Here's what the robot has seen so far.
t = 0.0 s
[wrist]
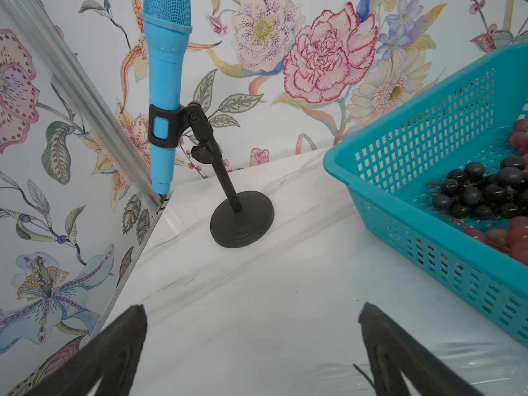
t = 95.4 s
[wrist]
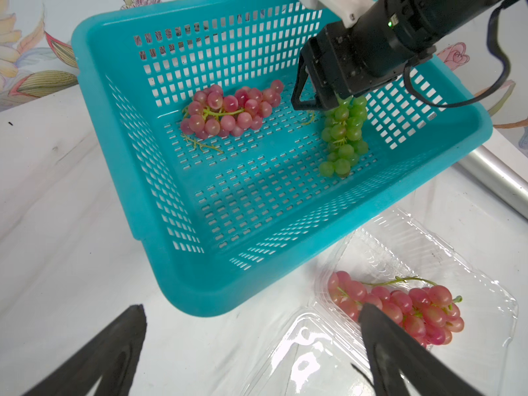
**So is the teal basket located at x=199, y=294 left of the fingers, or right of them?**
With respect to the fingers, the teal basket located at x=199, y=294 is located on the left.

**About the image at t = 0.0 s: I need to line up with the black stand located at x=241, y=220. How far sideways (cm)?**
The off-center distance of the black stand located at x=241, y=220 from the gripper centerline is 1.9 centimeters to the left.

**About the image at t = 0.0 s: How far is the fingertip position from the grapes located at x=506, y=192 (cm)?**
Measured from the fingertips, the grapes located at x=506, y=192 is 29.4 centimeters away.

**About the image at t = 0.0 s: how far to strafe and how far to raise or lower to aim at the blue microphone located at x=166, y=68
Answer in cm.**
Pointing the fingers straight at the blue microphone located at x=166, y=68 calls for a shift of 9.2 centimeters to the left and 9.2 centimeters up.

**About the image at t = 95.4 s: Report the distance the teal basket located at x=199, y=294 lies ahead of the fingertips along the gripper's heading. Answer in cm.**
The teal basket located at x=199, y=294 lies ahead of the gripper tips, along the gripper axis, by 3.0 centimeters.

